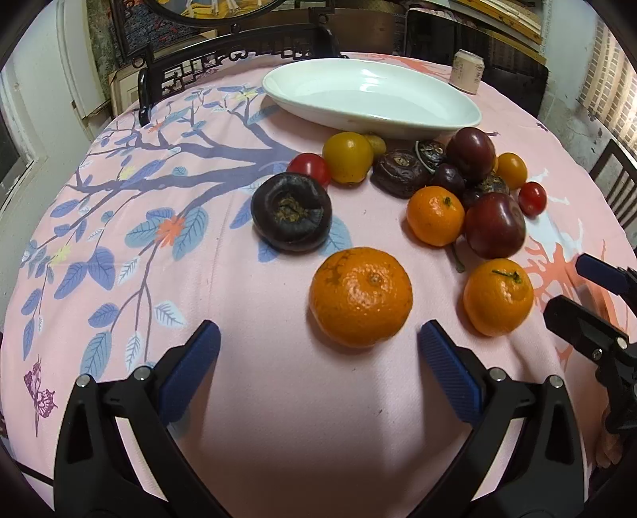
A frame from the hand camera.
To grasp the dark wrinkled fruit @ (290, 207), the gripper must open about 4.4 cm.
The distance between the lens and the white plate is 25.4 cm.
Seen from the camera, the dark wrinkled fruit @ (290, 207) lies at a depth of 12.8 cm.
